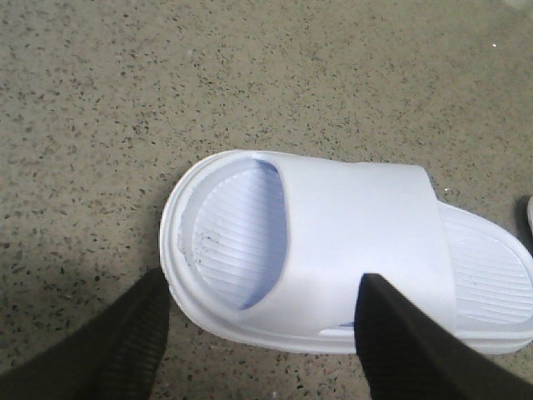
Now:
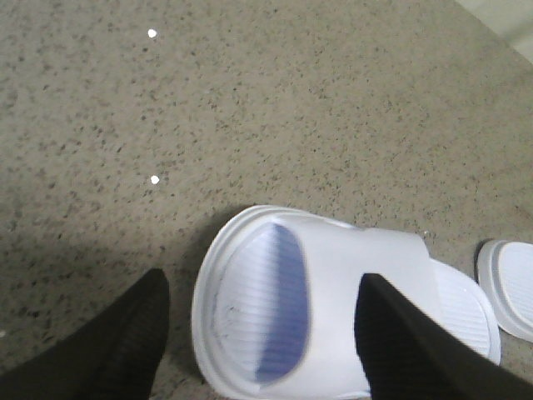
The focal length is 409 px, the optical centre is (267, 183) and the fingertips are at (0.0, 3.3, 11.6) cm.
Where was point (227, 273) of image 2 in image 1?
[201, 201]
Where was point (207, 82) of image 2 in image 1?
[189, 43]
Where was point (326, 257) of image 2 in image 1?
[307, 183]
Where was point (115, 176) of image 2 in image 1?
[93, 123]
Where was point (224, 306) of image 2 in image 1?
[197, 233]
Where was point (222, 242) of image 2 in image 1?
[194, 171]
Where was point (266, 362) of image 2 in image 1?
[247, 292]
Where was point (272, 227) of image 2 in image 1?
[256, 167]
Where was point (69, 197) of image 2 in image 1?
[46, 141]
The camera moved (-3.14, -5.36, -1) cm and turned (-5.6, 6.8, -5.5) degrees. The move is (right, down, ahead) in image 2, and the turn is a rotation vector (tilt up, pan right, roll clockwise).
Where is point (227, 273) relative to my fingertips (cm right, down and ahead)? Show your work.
In image 1: (201, 201)
Lens distortion: small
Without the rotation = (201, 201) rotated by (5.6, -6.8, 5.5) degrees = (150, 152)
Parallax in y = 152 − 273 = -121 px
Pixels from centre = 152 − 183 = -31 px
Depth = (focal length × move down − pixels from centre × move ahead) / parallax = (409 × (-5.36) − (-31) × (-1)) / (-121) = (-2192.24 − 31) / (-121) = -2223.24 / (-121) = 18.4 cm
Right of the camera = (x − centre x) × depth / focal length = (227 − 267) × 18.4 / 409 = -1.8 cm
Down from the camera = (y − centre y) × depth / focal length = (273 − 183) × 18.4 / 409 = 4.0 cm
From the fingertips = (right, down, depth) − fingertips = (-1.8, 4.0, 18.4) − (0.0, 3.3, 11.6) = (-1.8, 0.7, 6.8) cm
If I closed now, would that point be between the fingertips? no
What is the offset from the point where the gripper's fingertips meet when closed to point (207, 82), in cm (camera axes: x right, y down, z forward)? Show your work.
In image 1: (189, 43)
Lens distortion: small
Without the rotation = (189, 43) rotated by (5.6, -6.8, 5.5) degrees = (150, -18)
Parallax in y = -18 − 82 = -100 px
Pixels from centre = -18 − 183 = -201 px
Depth = (focal length × move down − pixels from centre × move ahead) / parallax = (409 × (-5.36) − (-201) × (-1)) / (-100) = (-2192.24 − 201) / (-100) = -2393.24 / (-100) = 23.9 cm
Right of the camera = (x − centre x) × depth / focal length = (207 − 267) × 23.9 / 409 = -3.5 cm
Down from the camera = (y − centre y) × depth / focal length = (82 − 183) × 23.9 / 409 = -5.9 cm
From the fingertips = (right, down, depth) − fingertips = (-3.5, -5.9, 23.9) − (0.0, 3.3, 11.6) = (-3.5, -9.2, 12.3) cm
If I closed now, would that point be between the fingertips? no
